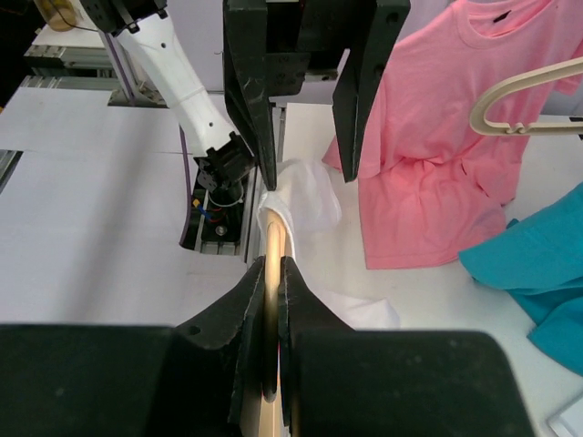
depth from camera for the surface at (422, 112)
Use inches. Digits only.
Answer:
22.7
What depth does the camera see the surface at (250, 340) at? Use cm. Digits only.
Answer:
6.5
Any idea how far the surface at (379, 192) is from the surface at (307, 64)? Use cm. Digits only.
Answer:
46.8
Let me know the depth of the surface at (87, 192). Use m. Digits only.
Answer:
0.691
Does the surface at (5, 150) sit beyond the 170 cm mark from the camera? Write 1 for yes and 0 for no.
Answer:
0
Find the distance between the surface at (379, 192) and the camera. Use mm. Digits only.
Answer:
690
